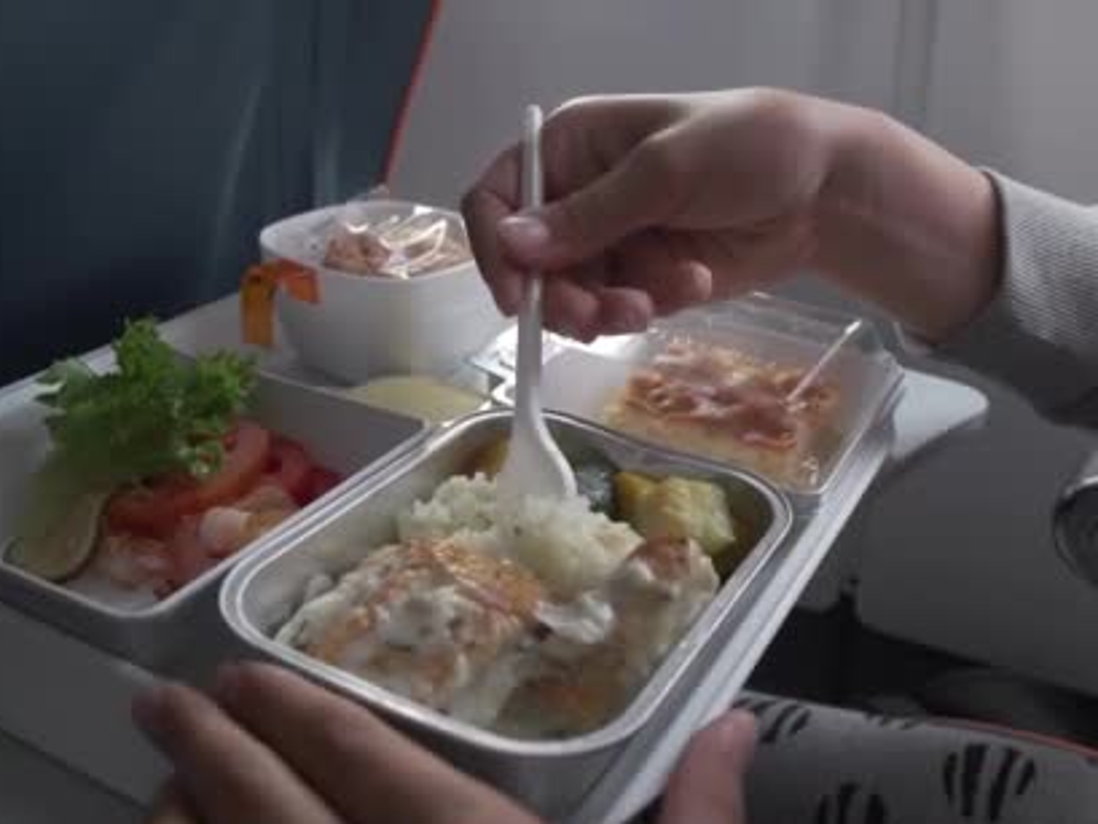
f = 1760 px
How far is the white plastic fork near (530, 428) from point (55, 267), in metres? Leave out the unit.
0.181

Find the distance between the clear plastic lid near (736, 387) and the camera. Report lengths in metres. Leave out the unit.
0.630

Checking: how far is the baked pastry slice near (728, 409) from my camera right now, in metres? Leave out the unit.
0.617

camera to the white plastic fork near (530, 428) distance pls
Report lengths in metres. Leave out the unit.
0.551

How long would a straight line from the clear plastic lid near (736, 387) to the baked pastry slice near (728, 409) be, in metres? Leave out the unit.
0.016

